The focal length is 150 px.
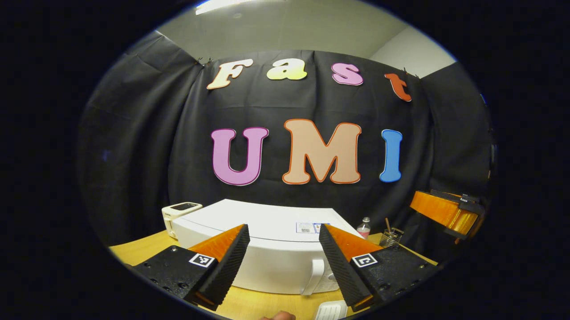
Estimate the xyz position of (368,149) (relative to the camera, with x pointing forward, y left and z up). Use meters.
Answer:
(0.547, -0.369, 0.068)

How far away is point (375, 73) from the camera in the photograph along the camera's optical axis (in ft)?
1.89

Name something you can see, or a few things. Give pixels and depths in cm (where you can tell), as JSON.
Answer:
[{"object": "white tray", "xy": [331, 311]}, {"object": "microwave", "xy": [267, 249], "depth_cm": 19.4}]

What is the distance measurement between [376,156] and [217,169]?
738mm

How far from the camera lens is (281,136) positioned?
1.901 feet

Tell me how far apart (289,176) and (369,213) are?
0.44m

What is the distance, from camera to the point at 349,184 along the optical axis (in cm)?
55.0

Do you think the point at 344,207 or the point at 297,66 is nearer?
the point at 344,207

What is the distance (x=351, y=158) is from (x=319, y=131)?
0.606 ft

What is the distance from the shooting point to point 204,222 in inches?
9.89

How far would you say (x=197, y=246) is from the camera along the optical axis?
0.239ft

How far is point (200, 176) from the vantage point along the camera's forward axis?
64.0 cm

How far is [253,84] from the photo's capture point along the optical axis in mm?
642

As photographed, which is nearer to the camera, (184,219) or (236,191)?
(184,219)

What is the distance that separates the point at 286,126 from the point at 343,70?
1.779 ft

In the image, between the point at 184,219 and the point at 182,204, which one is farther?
the point at 182,204

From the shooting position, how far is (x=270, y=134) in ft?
1.92

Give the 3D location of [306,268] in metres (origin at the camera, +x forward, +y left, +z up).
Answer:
(0.185, -0.040, -0.214)
